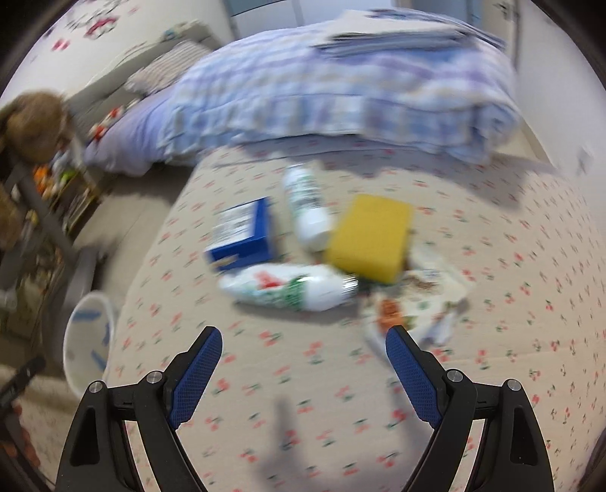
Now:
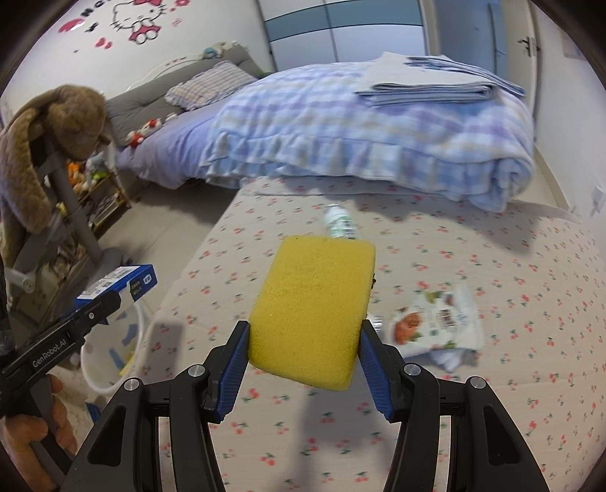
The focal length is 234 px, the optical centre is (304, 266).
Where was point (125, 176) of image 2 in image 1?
[93, 171]
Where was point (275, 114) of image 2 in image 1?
[229, 80]
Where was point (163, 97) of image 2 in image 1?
[124, 85]
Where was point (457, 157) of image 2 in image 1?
[430, 105]
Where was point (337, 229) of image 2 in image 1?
[300, 191]
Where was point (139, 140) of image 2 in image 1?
[102, 132]
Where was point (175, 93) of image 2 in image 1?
[135, 79]
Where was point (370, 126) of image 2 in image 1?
[330, 78]
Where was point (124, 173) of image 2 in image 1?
[91, 169]
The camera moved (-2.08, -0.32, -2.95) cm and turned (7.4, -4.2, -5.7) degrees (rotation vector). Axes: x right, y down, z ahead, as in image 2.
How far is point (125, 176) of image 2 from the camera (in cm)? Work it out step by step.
Match in image 1: (93, 171)
Lens distortion: too large to triangulate
Depth by eye ≈ 128.6 cm
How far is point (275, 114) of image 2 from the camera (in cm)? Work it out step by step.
Match in image 1: (229, 80)
Lens distortion: too large to triangulate
Depth by eye ≈ 36.9 cm
